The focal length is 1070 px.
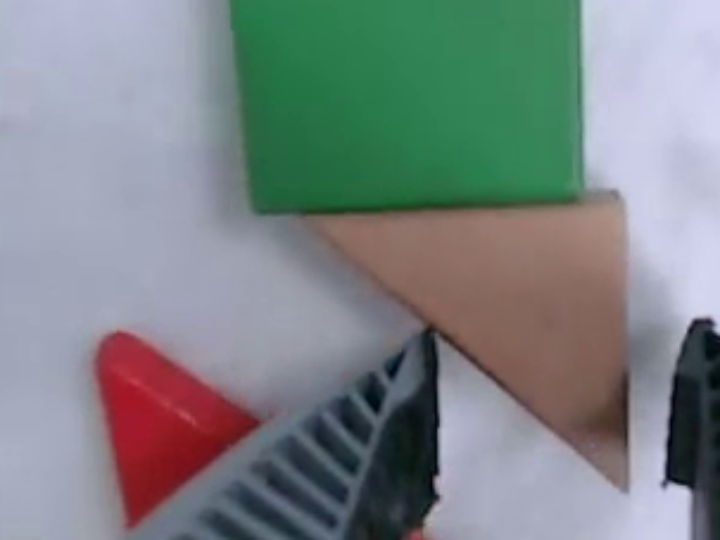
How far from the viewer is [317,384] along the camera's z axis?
129 mm

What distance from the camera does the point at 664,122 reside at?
116mm

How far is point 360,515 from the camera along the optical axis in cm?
9.9

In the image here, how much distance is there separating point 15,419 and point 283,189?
4.5cm

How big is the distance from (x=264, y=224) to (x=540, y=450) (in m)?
0.042

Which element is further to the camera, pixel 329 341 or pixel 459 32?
pixel 329 341

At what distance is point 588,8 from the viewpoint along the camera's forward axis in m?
0.112

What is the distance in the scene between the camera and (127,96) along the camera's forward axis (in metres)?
0.120

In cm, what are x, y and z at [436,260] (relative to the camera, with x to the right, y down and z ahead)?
(0.8, -0.1, 11.3)

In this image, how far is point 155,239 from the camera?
125 millimetres

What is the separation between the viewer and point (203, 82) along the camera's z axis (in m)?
0.118

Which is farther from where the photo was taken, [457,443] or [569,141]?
[457,443]

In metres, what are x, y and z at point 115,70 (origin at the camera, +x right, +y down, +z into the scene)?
(-0.026, -0.022, 0.119)

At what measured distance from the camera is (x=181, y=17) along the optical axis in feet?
0.382

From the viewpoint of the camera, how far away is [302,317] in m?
0.126

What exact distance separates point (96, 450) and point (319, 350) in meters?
0.029

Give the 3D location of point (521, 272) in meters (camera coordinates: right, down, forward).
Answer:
(0.017, 0.000, 0.112)

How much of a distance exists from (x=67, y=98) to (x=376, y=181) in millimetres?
36

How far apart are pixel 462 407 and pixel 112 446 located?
0.128 ft

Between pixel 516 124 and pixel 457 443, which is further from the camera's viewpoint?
pixel 457 443

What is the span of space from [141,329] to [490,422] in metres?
0.042
